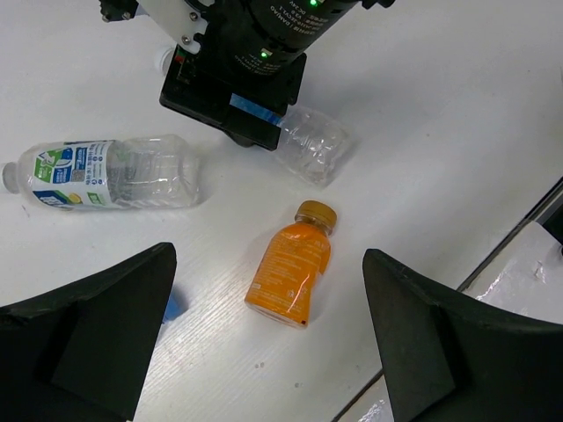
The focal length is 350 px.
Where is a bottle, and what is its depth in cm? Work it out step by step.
Location: (296, 258)
Opposite edges: (267, 249), (324, 271)
Apparent size = sqrt((324 - 267)^2 + (271 - 249)^2) = 61 px
Physical size ≈ 5.6 cm
Depth = focal length * physical size / apparent size = 350 * 5.6 / 61 = 32.1 cm
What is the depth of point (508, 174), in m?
0.385
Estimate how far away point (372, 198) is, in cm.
37.8
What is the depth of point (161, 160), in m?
0.333
